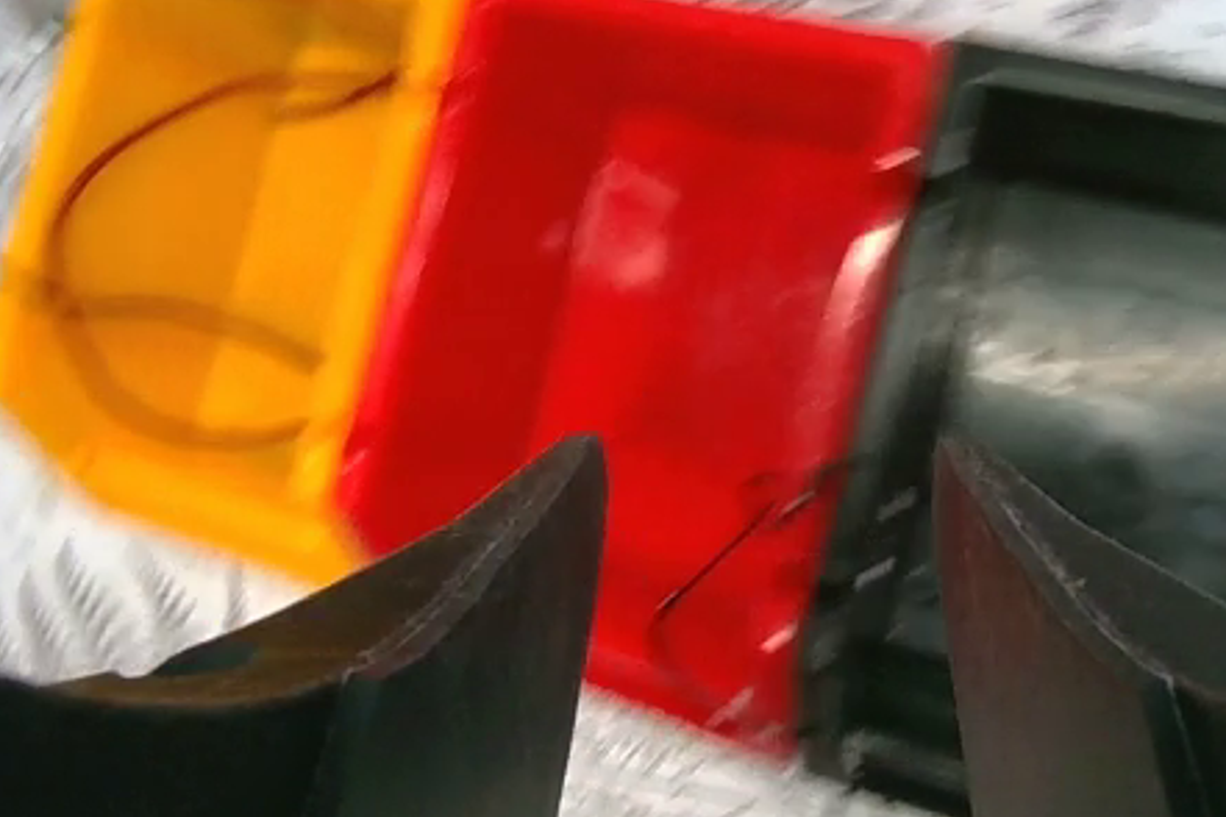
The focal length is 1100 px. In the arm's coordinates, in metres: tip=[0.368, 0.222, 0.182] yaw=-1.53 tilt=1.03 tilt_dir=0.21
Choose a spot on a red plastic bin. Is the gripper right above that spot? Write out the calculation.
Red plastic bin: pixel (668, 195)
Where the gripper would land: (879, 463)
Gap right in the image ≈ -0.078 m
Gap up in the image ≈ 0.081 m
Image right, in the arm's axes = (cos(yaw), sin(yaw)) = (cos(-1.53), sin(-1.53)) = (0.041, -0.999)
Image up, in the arm's axes = (-sin(yaw), cos(yaw)) = (0.999, 0.041)
Move = gap right × image right + gap up × image up = -0.078 × (0.041, -0.999) + 0.081 × (0.999, 0.041) = (0.078, 0.081) m
New position = tip + move = (0.368, 0.222) + (0.078, 0.081) = (0.446, 0.303) m
Length of the move = √(0.078² + 0.081²) = 0.112 m
Lined up (within 0.02 m)? 0.112 ≥ 0.02, so no
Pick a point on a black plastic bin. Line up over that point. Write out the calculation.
Black plastic bin: pixel (1210, 307)
Where the gripper would land: (879, 463)
Gap right in the image ≈ 0.077 m
Gap up in the image ≈ 0.042 m
Image right, in the arm's axes = (cos(yaw), sin(yaw)) = (cos(-1.53), sin(-1.53)) = (0.041, -0.999)
Image up, in the arm's axes = (-sin(yaw), cos(yaw)) = (0.999, 0.041)
Move = gap right × image right + gap up × image up = 0.077 × (0.041, -0.999) + 0.042 × (0.999, 0.041) = (0.045, -0.075) m
New position = tip + move = (0.368, 0.222) + (0.045, -0.075) = (0.413, 0.147) m
Length of the move = √(0.045² + (-0.075)²) = 0.087 m
Lined up to begin with (within 0.02 m)? 0.087 ≥ 0.02, so no
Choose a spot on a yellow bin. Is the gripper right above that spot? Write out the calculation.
Yellow bin: pixel (240, 115)
Where the gripper would land: (879, 463)
Gap right in the image ≈ -0.219 m
Gap up in the image ≈ 0.112 m
Image right, in the arm's axes = (cos(yaw), sin(yaw)) = (cos(-1.53), sin(-1.53)) = (0.041, -0.999)
Image up, in the arm's axes = (-sin(yaw), cos(yaw)) = (0.999, 0.041)
Move = gap right × image right + gap up × image up = -0.219 × (0.041, -0.999) + 0.112 × (0.999, 0.041) = (0.103, 0.223) m
New position = tip + move = (0.368, 0.222) + (0.103, 0.223) = (0.471, 0.445) m
Length of the move = √(0.103² + 0.223²) = 0.246 m
Lined up (within 0.02 m)? 0.246 ≥ 0.02, so no
